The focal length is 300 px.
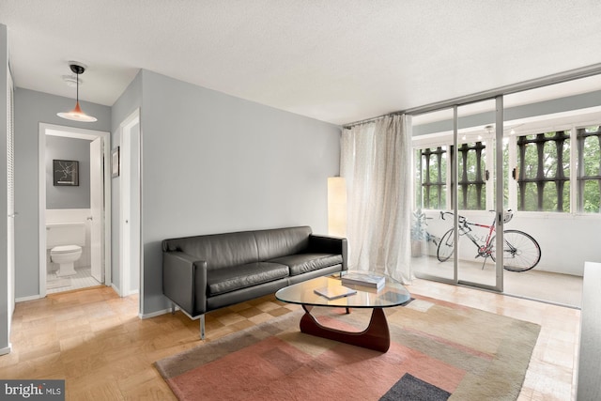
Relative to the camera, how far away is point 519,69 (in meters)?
3.02

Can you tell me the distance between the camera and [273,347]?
2.38m

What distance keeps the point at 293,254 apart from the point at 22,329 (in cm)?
288

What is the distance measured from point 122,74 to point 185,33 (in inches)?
48.9

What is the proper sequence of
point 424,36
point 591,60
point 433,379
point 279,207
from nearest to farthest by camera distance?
point 433,379, point 424,36, point 591,60, point 279,207

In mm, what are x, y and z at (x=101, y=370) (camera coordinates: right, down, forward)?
(-1390, 1189, 2092)

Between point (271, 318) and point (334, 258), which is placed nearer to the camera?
point (271, 318)

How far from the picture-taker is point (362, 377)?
1.97 meters

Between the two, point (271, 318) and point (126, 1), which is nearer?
point (126, 1)

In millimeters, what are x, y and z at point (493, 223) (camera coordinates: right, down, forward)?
(2918, 355, 4520)

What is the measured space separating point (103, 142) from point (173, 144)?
5.33 feet

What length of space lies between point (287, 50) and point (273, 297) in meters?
2.71

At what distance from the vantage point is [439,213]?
4.38 meters

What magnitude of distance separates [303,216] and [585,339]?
400 cm

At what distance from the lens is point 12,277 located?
3.11 m

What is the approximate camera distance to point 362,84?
344 centimetres

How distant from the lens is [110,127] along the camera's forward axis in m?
4.17

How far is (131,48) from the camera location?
2617 mm

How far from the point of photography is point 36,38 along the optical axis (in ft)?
8.07

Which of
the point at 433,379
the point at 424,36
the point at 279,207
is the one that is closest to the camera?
the point at 433,379

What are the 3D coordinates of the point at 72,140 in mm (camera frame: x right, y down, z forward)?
(-4080, -1077, 5355)

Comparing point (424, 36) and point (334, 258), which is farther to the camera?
point (334, 258)

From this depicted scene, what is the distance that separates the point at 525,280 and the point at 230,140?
455 cm
